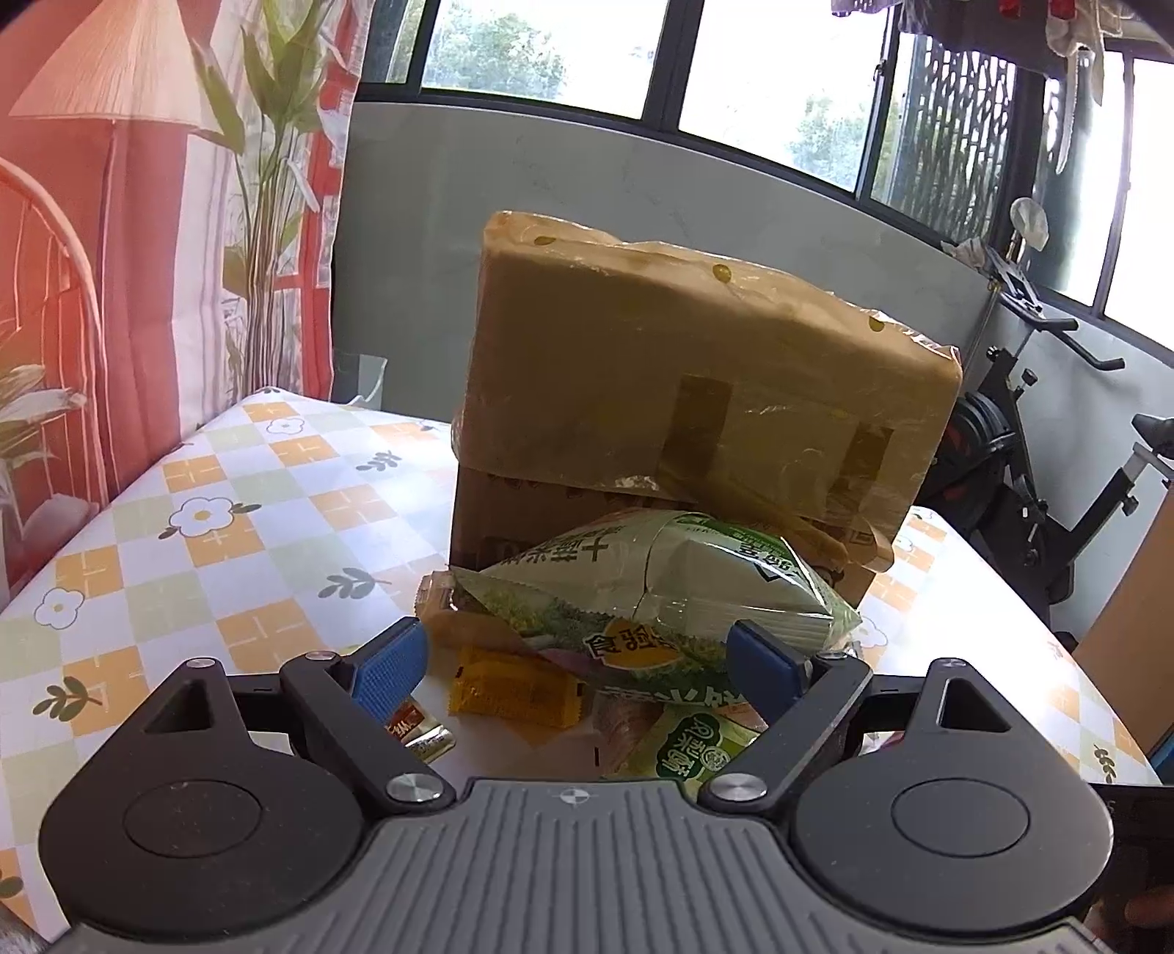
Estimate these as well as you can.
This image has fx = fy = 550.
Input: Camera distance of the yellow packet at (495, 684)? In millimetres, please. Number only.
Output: 278
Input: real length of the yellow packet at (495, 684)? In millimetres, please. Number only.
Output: 70
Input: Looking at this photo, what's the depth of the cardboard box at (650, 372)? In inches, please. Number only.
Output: 10.7
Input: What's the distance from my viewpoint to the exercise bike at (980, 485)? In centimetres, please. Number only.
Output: 136.4
